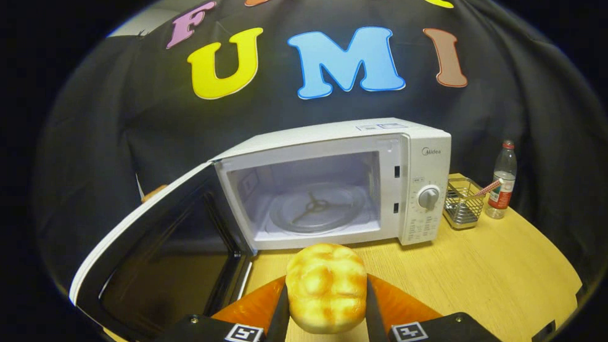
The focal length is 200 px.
d(the wooden table located at (483, 277), the white microwave located at (421, 179)) ... 23.9 centimeters
the wooden table located at (483, 277) camera depth ... 19.0 centimeters
viewer distance to the spot at (481, 262) ... 22.3 centimeters
d(the spot at (249, 129), the spot at (409, 179)) ... 55.5 centimeters
the white microwave located at (421, 179) z distance from camera ... 27.1 centimeters
the golden bread roll located at (326, 286) depth from viewpoint ... 10.4 centimeters
distance the spot at (346, 259) to the golden bread roll located at (326, 286) ... 3.3 centimeters
